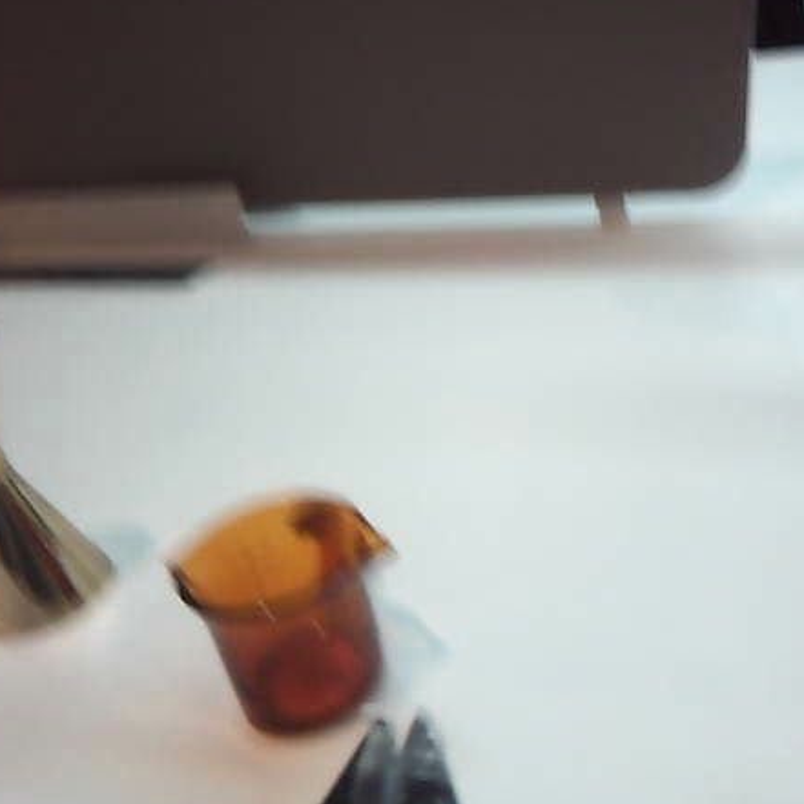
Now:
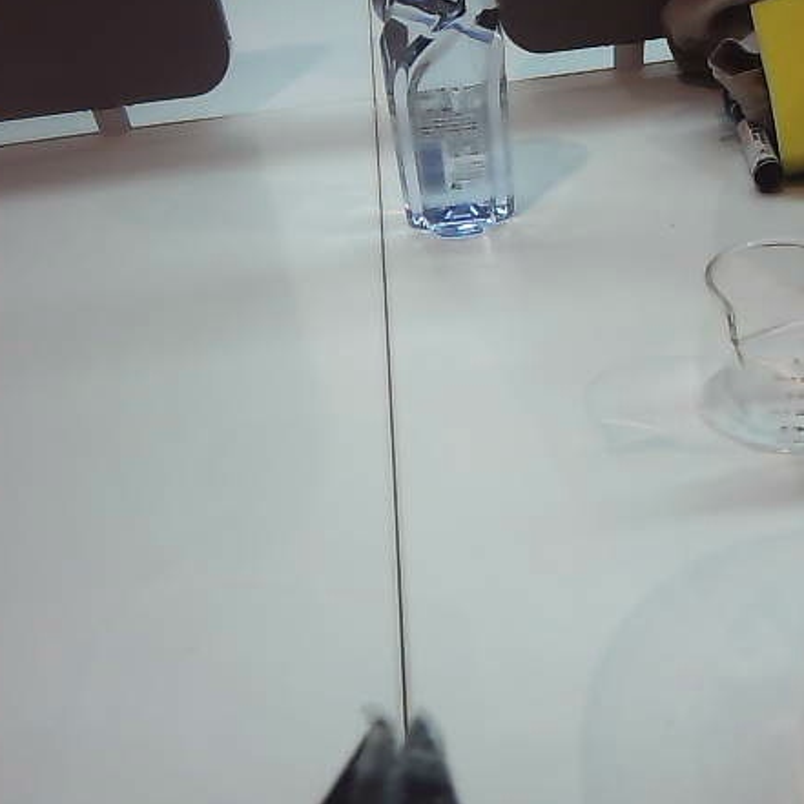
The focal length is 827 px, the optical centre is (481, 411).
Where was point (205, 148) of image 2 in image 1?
[705, 246]
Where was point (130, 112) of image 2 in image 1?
[629, 200]
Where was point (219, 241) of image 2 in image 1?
[732, 345]
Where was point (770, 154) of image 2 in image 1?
out of view
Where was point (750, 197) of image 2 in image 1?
out of view
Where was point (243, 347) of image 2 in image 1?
[773, 466]
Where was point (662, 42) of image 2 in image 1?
out of view
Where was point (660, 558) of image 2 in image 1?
out of view
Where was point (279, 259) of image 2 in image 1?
[801, 375]
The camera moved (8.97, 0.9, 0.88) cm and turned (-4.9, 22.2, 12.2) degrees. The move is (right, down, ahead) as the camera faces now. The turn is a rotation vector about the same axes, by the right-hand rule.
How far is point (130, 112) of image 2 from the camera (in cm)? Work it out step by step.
Match in image 1: (629, 200)
Lens distortion: small
With the camera's turn undone = (629, 200) rotated by (4.9, -22.2, -12.2) degrees = (248, 125)
Parallax in x = 248 - 130 = 118 px
Pixels from centre = 248 - 481 = -233 px
Depth = (focal length * move right - pixels from centre * move ahead) / parallax = (827 * 8.97 - (-233) * 0.88) / 118 = (7418.19 - (-205.04)) / 118 = 7623.23 / 118 = 64.6 cm
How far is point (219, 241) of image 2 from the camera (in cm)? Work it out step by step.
Match in image 1: (732, 345)
Lens distortion: small
With the camera's turn undone = (732, 345) rotated by (4.9, -22.2, -12.2) degrees = (381, 260)
Parallax in x = 381 - 219 = 162 px
Pixels from centre = 381 - 481 = -100 px
Depth = (focal length * move right - pixels from centre * move ahead) / parallax = (827 * 8.97 - (-100) * 0.88) / 162 = (7418.19 - (-88)) / 162 = 7506.19 / 162 = 46.3 cm
